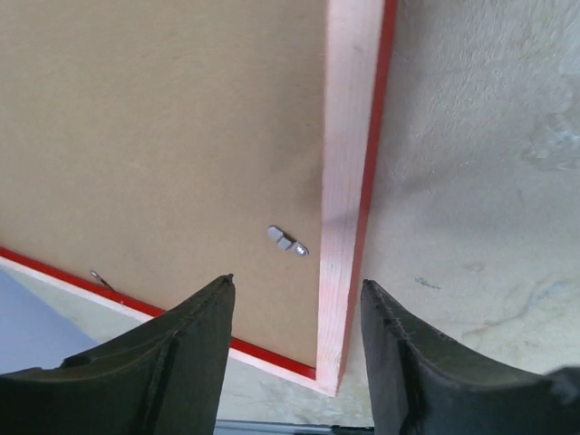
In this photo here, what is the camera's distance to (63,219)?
0.292m

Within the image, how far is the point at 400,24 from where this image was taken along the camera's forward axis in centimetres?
11.9

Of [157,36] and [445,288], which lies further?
[445,288]

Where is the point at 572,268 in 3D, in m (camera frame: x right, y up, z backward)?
(0.114, -0.021, -0.148)

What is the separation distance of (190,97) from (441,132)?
102 millimetres

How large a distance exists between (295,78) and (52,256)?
30.3 cm

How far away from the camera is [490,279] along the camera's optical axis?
169mm

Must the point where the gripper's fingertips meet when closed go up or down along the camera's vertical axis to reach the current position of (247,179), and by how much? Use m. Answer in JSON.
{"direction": "up", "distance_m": 0.043}

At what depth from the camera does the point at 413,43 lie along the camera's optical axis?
0.121 metres

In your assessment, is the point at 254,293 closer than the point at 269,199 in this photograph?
No

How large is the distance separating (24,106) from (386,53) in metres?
0.203

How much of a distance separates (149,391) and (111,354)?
0.042ft

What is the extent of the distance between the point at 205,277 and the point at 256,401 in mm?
202

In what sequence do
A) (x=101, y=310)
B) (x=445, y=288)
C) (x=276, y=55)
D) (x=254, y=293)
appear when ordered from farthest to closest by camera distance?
(x=101, y=310) → (x=254, y=293) → (x=445, y=288) → (x=276, y=55)

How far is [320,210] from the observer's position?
0.564 ft

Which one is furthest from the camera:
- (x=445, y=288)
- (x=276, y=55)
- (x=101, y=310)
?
(x=101, y=310)

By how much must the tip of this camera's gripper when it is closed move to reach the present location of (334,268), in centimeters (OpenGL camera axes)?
(1.8, 0.1, -3.4)

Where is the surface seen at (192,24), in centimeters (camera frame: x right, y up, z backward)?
(-3.5, 7.0, -14.4)

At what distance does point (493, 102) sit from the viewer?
12.2 centimetres

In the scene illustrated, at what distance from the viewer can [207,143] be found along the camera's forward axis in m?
0.177

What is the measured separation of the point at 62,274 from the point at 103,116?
0.215 m

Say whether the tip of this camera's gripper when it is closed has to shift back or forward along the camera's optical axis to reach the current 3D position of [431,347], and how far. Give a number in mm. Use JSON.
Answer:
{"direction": "back", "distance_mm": 68}

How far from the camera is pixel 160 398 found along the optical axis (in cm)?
7.6

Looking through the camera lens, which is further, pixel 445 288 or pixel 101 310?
pixel 101 310

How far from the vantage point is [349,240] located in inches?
6.60

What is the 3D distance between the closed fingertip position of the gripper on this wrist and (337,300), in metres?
0.056

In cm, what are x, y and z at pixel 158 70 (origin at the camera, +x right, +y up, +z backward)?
(-5.4, 6.1, -16.5)
